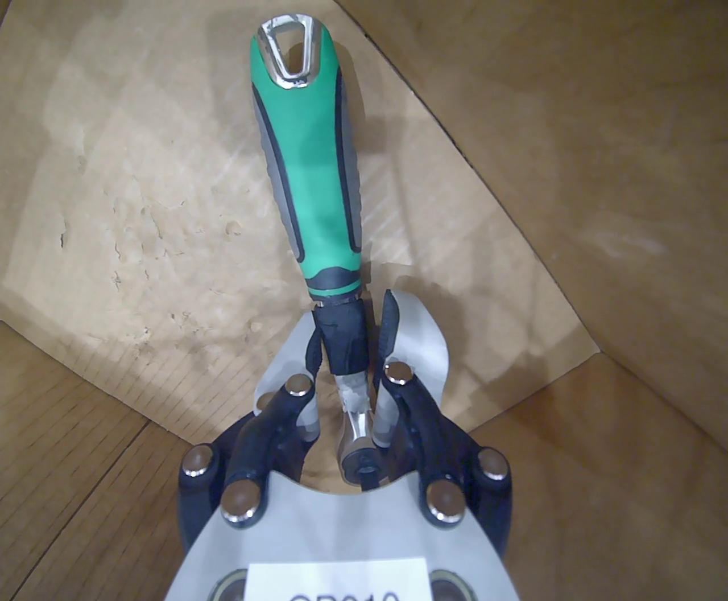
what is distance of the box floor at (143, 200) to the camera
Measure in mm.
106 mm.
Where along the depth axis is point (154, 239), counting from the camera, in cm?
11.3 cm.
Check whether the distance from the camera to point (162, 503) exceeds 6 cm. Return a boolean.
True
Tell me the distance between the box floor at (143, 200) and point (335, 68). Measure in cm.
8.8 cm.
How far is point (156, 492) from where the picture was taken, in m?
0.147 m.
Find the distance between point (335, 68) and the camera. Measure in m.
0.077 m.
